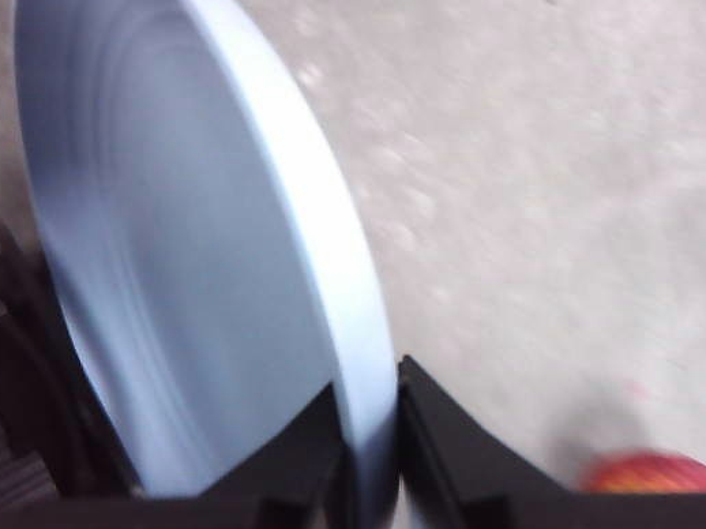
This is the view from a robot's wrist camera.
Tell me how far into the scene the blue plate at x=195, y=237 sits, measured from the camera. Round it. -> 0.18 metres
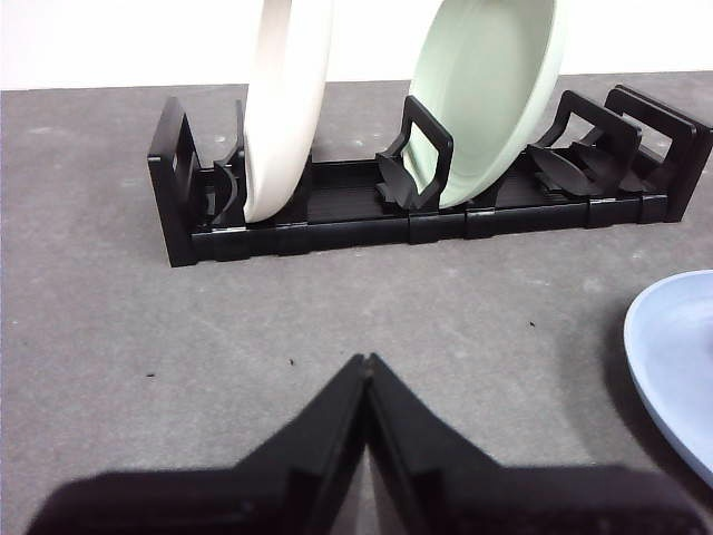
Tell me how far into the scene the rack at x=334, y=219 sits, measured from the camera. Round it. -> 0.37 metres
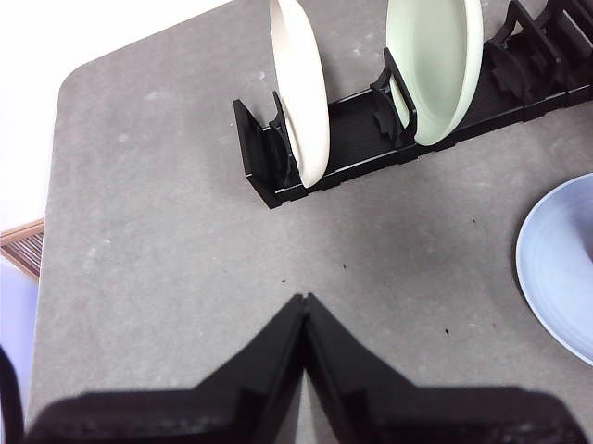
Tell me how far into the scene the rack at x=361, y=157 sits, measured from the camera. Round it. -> 0.52 metres
